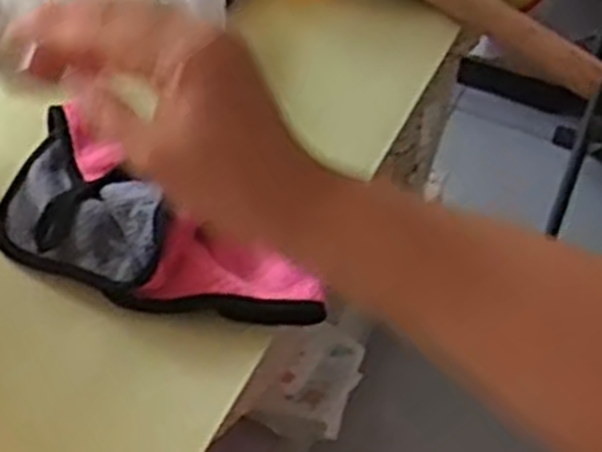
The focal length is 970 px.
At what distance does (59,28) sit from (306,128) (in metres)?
0.421

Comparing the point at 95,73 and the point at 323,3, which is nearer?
the point at 95,73

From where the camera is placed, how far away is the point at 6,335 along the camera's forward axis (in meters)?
0.549

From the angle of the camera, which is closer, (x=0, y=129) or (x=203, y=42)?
(x=203, y=42)

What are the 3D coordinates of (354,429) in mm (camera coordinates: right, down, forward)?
(48, 189, 930)

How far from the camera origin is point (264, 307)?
0.550 metres

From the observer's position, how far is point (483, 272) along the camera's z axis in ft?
1.264

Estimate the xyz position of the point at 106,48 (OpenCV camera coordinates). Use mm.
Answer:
(-78, -71, 381)

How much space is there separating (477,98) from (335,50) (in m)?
0.771

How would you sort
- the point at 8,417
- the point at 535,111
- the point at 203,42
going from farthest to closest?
the point at 535,111, the point at 8,417, the point at 203,42

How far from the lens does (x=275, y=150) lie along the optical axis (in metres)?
0.395

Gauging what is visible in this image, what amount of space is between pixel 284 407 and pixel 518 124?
2.424ft

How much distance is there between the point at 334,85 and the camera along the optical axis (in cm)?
76.7

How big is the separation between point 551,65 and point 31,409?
0.460 metres

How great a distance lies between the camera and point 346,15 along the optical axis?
759mm

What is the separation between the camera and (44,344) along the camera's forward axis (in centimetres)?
54.5

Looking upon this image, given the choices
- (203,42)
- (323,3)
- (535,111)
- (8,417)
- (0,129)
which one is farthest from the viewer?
(535,111)

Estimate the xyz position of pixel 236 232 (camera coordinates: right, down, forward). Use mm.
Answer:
(-27, 3, 405)

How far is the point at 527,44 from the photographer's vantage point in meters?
0.745

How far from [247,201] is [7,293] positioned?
233mm

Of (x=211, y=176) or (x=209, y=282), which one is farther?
(x=209, y=282)

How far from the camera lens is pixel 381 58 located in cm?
75.1

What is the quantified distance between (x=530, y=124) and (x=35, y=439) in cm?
109.8
